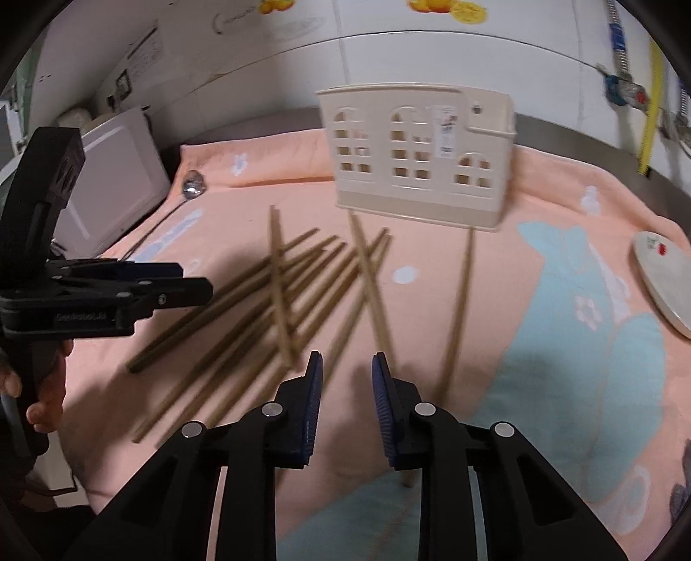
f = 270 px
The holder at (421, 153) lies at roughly 22cm from the camera.
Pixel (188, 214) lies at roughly 40cm from the camera.
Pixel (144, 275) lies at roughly 16cm from the camera.
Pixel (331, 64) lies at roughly 28cm from the camera.
